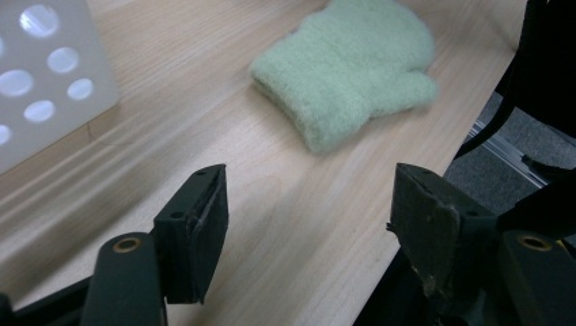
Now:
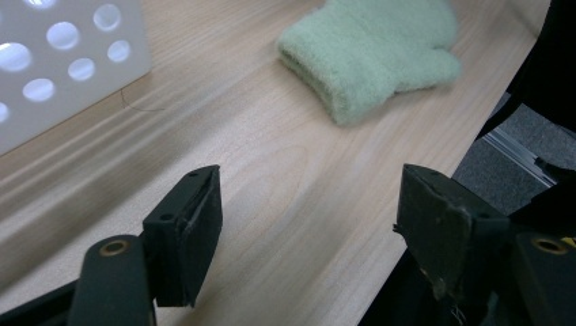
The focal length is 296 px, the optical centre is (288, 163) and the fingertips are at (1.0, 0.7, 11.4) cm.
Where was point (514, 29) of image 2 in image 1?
[492, 43]
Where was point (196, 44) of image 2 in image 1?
[167, 70]
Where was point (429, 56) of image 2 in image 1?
[405, 79]
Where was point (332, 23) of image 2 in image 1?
[305, 49]
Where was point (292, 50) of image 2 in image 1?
[264, 79]
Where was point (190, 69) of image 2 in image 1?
[161, 98]
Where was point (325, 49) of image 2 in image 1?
[297, 78]
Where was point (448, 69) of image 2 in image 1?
[425, 92]
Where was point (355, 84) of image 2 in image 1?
[328, 114]
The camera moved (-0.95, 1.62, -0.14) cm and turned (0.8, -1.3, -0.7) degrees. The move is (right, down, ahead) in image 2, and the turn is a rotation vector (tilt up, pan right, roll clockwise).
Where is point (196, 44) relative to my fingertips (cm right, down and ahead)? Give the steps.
Same point in image 1: (167, 70)
Lens distortion: small
Corrected for the turn = (167, 70) rotated by (-0.8, 1.3, 0.7) degrees = (176, 74)
Parallax in y = 74 − 44 = 30 px
Pixels from centre = 74 − 163 = -89 px
Depth = (focal length × move down − pixels from centre × move ahead) / parallax = (296 × 1.62 − (-89) × (-0.14)) / 30 = (479.52 − 12.46) / 30 = 467.06 / 30 = 15.6 cm
Right of the camera = (x − centre x) × depth / focal length = (196 − 288) × 15.6 / 296 = -4.8 cm
Down from the camera = (y − centre y) × depth / focal length = (44 − 163) × 15.6 / 296 = -6.3 cm
From the fingertips = (right, down, depth) − fingertips = (-4.8, -6.3, 15.6) − (1.0, 0.7, 11.4) = (-5.8, -7.0, 4.2) cm
Is that point where the fingertips would close? no
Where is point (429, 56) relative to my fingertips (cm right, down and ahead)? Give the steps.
Same point in image 1: (405, 79)
Lens distortion: small
Corrected for the turn = (405, 79) rotated by (-0.8, 1.3, 0.7) degrees = (413, 84)
Parallax in y = 84 − 56 = 28 px
Pixels from centre = 84 − 163 = -79 px
Depth = (focal length × move down − pixels from centre × move ahead) / parallax = (296 × 1.62 − (-79) × (-0.14)) / 28 = (479.52 − 11.06) / 28 = 468.46 / 28 = 16.7 cm
Right of the camera = (x − centre x) × depth / focal length = (429 − 288) × 16.7 / 296 = 8.0 cm
Down from the camera = (y − centre y) × depth / focal length = (56 − 163) × 16.7 / 296 = -6.0 cm
From the fingertips = (right, down, depth) − fingertips = (8.0, -6.0, 16.7) − (1.0, 0.7, 11.4) = (7.0, -6.7, 5.3) cm
Is that point where the fingertips would close? no
